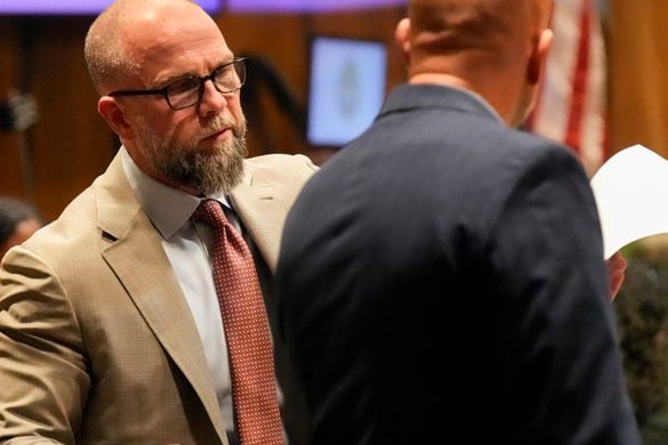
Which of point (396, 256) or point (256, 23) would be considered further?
point (256, 23)

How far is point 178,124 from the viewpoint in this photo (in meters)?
3.95

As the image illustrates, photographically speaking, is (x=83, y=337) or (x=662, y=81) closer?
(x=83, y=337)

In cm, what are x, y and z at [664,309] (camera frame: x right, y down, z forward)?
(85, 22, 711)

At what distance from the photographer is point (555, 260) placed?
8.40ft

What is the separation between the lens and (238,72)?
409 cm

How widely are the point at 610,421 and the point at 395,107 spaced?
48cm

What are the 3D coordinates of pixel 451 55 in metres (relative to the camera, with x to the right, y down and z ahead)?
(0.12, -0.17, 2.79)

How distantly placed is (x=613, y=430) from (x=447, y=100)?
0.41 m

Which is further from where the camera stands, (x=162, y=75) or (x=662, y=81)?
(x=662, y=81)

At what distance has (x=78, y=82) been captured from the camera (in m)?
11.9

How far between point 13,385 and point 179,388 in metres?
0.23

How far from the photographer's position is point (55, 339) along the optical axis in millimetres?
3746

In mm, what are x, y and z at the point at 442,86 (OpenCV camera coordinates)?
(110, -138, 2796)

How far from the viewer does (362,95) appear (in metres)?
12.1

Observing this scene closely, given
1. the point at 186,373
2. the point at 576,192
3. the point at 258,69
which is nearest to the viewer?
the point at 576,192

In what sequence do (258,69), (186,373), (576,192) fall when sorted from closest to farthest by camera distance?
(576,192)
(186,373)
(258,69)

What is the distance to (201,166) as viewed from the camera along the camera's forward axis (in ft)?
12.8

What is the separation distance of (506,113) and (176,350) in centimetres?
105

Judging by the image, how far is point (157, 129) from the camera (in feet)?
13.0

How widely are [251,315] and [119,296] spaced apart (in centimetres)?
21

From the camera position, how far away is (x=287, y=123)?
12.3 meters

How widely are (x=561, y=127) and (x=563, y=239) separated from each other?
9.24m
